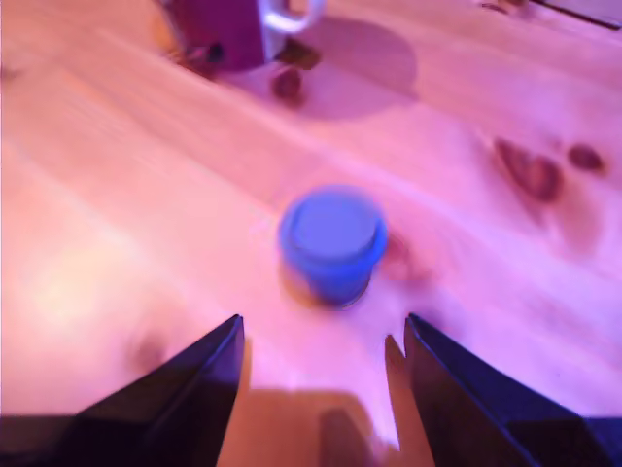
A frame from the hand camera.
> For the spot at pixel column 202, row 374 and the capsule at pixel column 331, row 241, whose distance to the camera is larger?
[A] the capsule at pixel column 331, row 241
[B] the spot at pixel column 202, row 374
A
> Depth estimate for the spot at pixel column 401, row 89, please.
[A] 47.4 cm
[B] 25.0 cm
B
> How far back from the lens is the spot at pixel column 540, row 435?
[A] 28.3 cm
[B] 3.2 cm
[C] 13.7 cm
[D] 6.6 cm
D
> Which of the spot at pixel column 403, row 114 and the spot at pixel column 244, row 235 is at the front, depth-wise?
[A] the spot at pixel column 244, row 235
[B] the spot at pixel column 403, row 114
A
